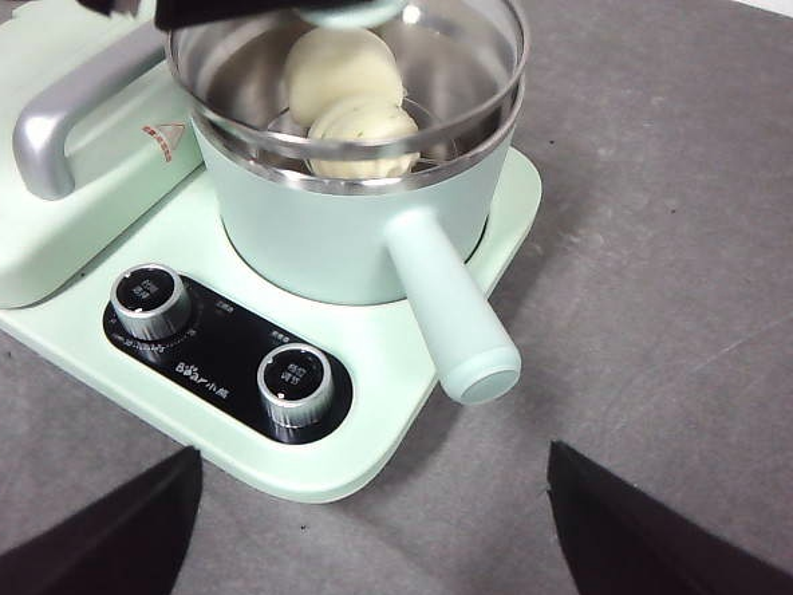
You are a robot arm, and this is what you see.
displacement to the long side handle at pixel (x=47, y=119), fingertip origin, gripper axes

15.2cm to the left, 5.7cm up and 19.2cm forward

